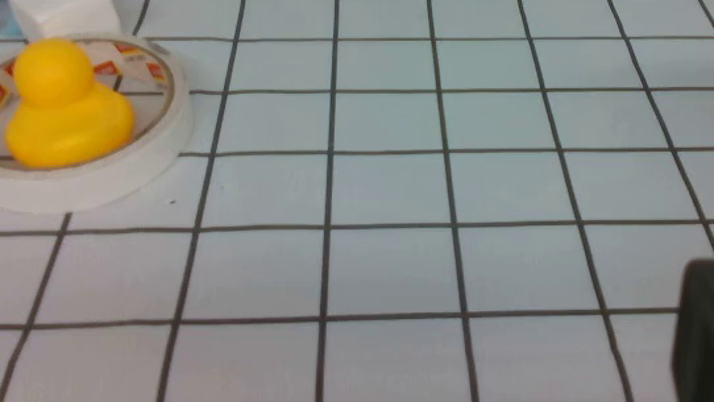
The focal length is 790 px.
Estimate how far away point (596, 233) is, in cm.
29.1
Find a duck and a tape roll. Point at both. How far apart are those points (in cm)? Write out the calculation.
Duck: pixel (69, 121), depth: about 28.2 cm
Tape roll: pixel (81, 187), depth: about 27.6 cm
Difference in the image plane: about 2.4 cm
Depth difference = 28.2 - 27.6 = 0.6 cm
Distance = sqrt(difference in the image plane^2 + depth difference^2) = sqrt(2.4^2 + 0.6^2) = 2.5 cm
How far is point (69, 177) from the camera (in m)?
0.272
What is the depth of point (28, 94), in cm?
28.2
